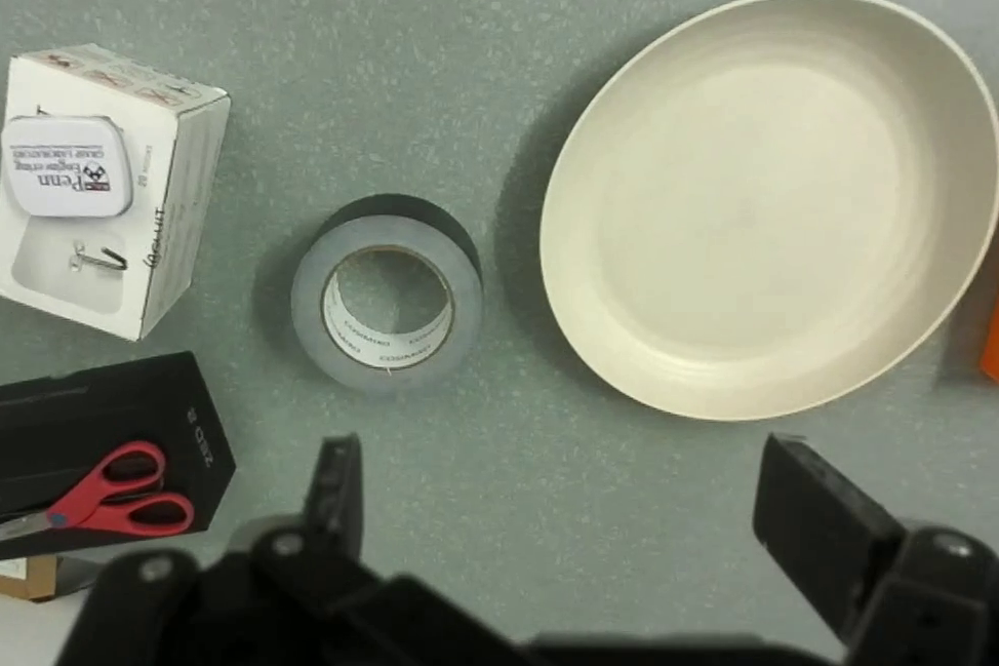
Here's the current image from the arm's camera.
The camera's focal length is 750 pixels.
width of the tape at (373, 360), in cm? The width across the tape at (373, 360) works out to 11.4 cm.
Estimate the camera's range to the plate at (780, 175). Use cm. The plate at (780, 175) sits 44.9 cm from the camera.
